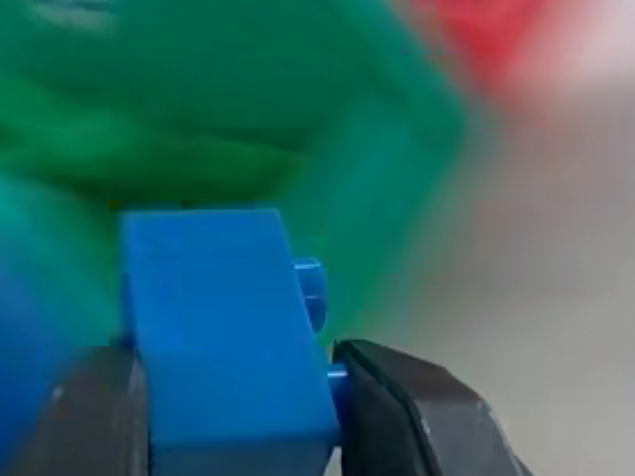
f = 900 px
Identify the one closer to the camera: the spot at (103, 447) or the blue block @ (226, 351).
spot at (103, 447)
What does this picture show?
It shows a close view of a dark gripper holding a blue block-like object in front of a blurry, mostly green background.
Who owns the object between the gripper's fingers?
The photo can't tell me that.
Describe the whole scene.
A blue, boxy object with a small rounded bump on its side sits between two dark gripper fingers. Behind it are large blurry green shapes, with a patch of blue at the left edge and a patch of red near the top right. The rest of the background on the right is a pale, out-of-focus surface.
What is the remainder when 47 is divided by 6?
5
how far away is the spot at (369, 454) from the camera in this shot
Use cm. A rough figure will do. Number only.
8
Find the real distance, not the image one, between the spot at (103, 447) and the spot at (194, 372). Use cm. A rough figure will do. Number only.
2
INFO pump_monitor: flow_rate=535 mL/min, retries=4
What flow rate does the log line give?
535 mL/min
